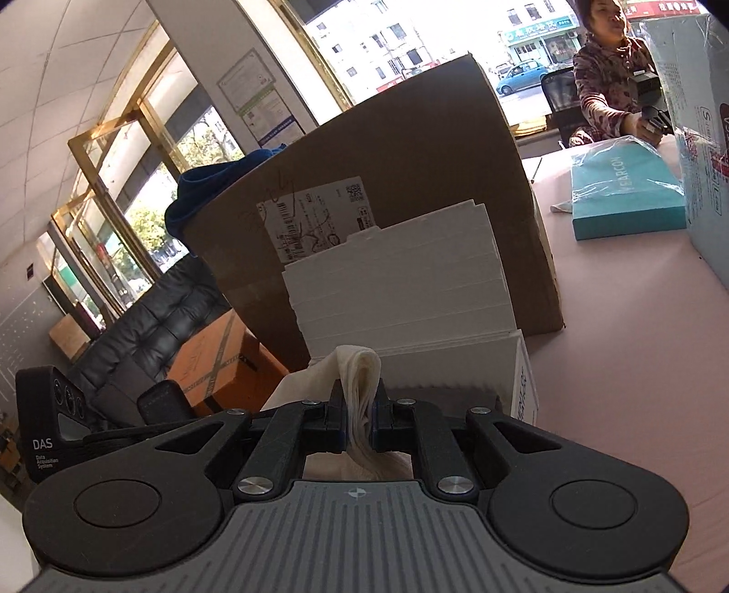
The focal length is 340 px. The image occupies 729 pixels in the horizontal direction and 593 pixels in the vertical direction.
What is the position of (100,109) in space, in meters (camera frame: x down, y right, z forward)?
(-1.775, -2.319, 2.062)

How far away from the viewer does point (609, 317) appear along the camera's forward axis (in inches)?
11.44

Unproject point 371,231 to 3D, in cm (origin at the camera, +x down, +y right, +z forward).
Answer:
(-5.9, 1.4, 27.7)

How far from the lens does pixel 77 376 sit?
1.300 meters

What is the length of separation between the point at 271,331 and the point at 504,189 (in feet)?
1.199

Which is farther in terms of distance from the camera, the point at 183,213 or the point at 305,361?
the point at 305,361

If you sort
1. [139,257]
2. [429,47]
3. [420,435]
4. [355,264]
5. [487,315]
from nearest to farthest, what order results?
[420,435] → [487,315] → [355,264] → [139,257] → [429,47]

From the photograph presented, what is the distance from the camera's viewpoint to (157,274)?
94.01 inches

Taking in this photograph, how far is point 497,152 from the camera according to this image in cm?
23.3

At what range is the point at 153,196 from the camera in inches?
131.98

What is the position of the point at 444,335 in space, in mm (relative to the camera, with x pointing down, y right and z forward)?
(26, 73, 269)

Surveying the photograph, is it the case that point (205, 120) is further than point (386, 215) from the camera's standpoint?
Yes

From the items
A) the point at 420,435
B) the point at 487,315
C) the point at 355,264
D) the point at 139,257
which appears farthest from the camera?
the point at 139,257

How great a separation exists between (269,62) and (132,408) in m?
1.873

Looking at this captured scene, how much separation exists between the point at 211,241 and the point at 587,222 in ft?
1.707

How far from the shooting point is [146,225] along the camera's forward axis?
3.397m

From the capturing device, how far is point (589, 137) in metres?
0.986

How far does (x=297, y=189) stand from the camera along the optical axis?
0.324 m

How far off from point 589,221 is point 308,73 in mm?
1693

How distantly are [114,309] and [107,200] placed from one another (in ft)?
5.714

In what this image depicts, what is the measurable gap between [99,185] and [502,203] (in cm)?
273.1

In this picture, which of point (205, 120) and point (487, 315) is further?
point (205, 120)

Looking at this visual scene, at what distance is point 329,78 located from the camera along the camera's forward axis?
1654mm
